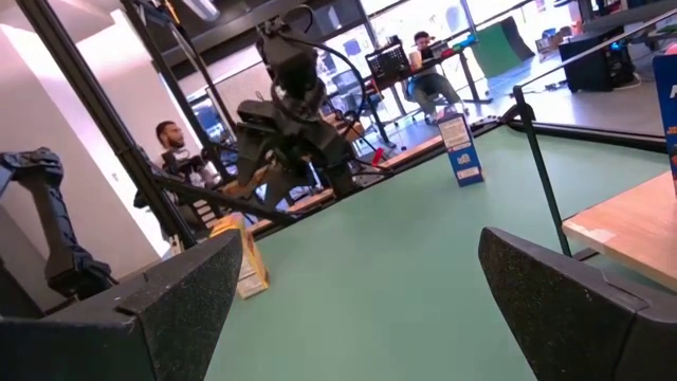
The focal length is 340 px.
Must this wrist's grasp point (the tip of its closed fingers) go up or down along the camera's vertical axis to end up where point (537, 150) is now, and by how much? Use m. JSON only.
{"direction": "up", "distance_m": 0.054}

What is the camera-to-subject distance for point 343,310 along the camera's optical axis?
1.388 ft

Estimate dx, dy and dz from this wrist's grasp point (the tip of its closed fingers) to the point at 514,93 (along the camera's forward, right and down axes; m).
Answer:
(0.177, 0.139, -0.100)

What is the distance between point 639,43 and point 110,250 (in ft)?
17.129

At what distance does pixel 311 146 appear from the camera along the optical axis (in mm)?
484

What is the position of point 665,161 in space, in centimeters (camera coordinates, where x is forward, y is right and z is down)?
(40.8, 39.4, -3.5)

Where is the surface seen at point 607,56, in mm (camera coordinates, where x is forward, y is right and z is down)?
(2779, 2215, -1095)

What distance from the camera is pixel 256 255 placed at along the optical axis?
1.962 feet

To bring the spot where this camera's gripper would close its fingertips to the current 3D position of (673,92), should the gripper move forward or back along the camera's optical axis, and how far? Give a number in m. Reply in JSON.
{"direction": "forward", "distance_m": 0.139}

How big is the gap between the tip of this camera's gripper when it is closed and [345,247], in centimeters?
47.2

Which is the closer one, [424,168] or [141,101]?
[424,168]

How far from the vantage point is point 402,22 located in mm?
3255

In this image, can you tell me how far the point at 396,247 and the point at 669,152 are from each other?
0.314 metres

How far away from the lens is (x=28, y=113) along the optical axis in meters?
3.141

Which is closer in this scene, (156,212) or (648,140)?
(648,140)

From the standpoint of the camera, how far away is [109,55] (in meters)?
3.445

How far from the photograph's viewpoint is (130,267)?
352.6 centimetres

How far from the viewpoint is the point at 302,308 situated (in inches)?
18.33

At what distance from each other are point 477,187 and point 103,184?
3767mm

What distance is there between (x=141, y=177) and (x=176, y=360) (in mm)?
751

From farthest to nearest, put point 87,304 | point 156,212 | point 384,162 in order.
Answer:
1. point 384,162
2. point 156,212
3. point 87,304

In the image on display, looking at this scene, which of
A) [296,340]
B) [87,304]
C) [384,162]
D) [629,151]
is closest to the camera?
[87,304]

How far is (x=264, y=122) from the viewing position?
42.6 centimetres

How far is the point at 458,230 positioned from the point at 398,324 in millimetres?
175

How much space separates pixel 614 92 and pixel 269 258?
10.945 ft

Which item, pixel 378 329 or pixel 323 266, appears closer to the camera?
pixel 378 329

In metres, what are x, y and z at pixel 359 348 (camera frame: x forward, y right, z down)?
(0.355, 0.024, 0.163)
